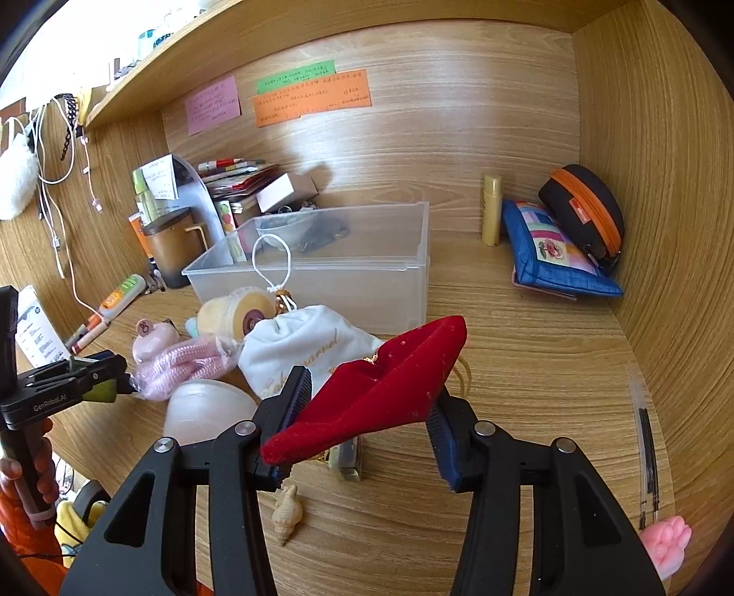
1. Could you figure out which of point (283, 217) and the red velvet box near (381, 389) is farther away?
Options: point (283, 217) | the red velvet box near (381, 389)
point (283, 217)
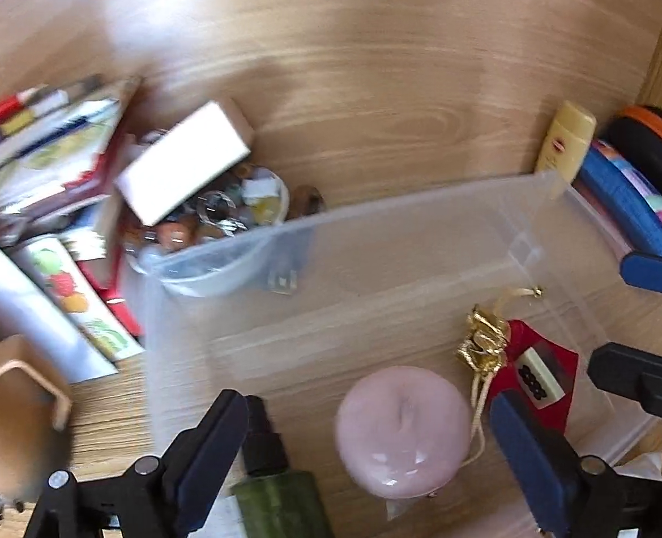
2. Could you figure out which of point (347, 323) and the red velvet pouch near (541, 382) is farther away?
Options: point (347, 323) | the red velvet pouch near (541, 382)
point (347, 323)
